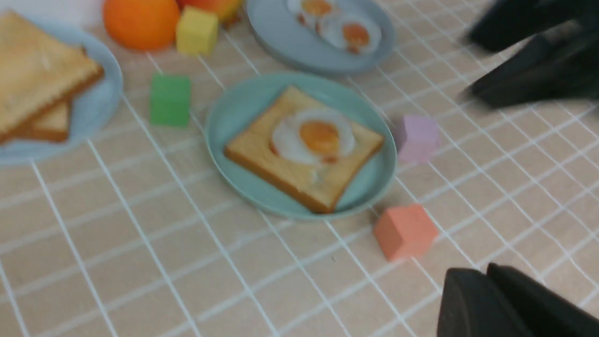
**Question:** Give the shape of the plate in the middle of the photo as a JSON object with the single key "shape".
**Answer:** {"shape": "round"}

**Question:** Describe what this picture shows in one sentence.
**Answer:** A tiled surface holds plates of bread slices and fried eggs with several colourful blocks around them, while dark gripper parts show at the right side of the view.

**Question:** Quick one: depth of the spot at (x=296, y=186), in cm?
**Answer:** 42.5

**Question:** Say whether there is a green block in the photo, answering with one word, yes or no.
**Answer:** Yes

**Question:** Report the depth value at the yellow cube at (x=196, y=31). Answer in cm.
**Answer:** 51.3

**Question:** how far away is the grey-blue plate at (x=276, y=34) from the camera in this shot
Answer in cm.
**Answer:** 59.2

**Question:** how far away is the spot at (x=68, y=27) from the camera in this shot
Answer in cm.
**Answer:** 49.6

